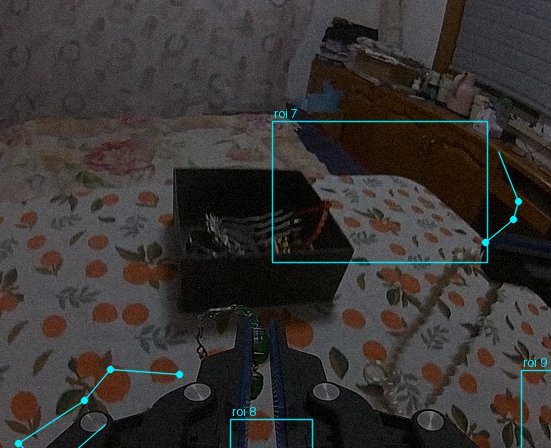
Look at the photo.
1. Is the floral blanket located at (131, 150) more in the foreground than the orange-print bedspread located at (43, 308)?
no
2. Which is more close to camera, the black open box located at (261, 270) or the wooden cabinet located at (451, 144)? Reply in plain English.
Closer: the black open box
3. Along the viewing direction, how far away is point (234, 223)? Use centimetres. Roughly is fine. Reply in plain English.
Roughly 32 cm.
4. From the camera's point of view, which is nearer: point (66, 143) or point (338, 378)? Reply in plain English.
That's point (338, 378).
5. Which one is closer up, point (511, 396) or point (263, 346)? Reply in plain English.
Point (263, 346).
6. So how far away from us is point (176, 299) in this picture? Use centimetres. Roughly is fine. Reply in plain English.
I'd estimate 25 cm.
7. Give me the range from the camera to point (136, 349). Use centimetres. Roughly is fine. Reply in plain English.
About 21 cm.
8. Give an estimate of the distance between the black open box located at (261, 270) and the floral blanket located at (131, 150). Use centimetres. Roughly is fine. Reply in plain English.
Looks like 102 cm.
